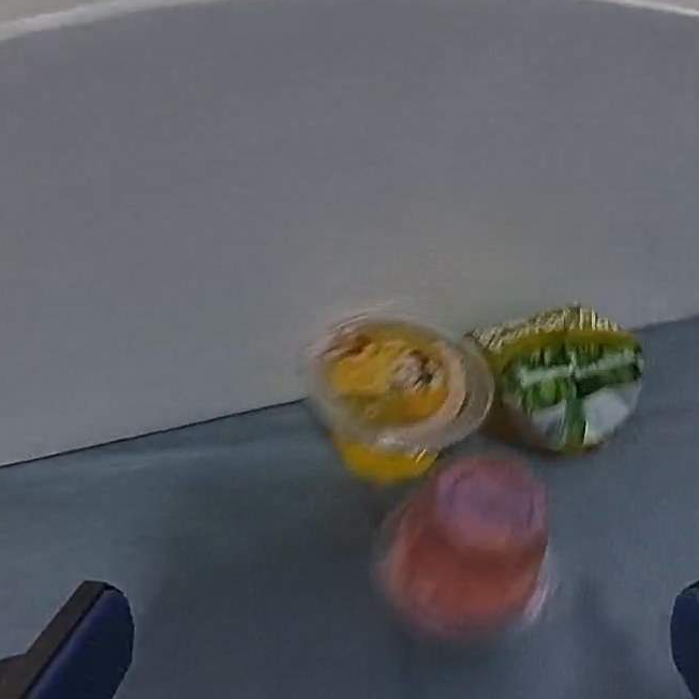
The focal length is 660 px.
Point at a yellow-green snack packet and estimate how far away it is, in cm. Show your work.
Location: (565, 367)
Opposite edges: (548, 312), (586, 449)
Apparent span = sqrt((586 - 548)^2 + (449 - 312)^2) = 142 px
Actual span ≈ 4.1 cm
Distance from the camera = focal length * actual span / apparent span = 660 * 4.1 / 142 = 19.1 cm
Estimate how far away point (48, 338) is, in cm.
14.2
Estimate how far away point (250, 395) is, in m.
0.184
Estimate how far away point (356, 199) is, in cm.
14.8
